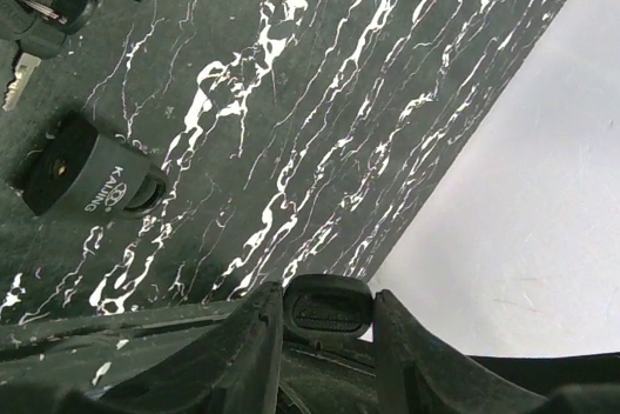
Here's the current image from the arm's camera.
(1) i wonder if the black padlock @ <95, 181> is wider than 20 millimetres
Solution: yes
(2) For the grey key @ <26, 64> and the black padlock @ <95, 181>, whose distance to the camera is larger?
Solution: the black padlock
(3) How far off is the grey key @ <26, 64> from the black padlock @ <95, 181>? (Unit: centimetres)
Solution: about 6.7 centimetres
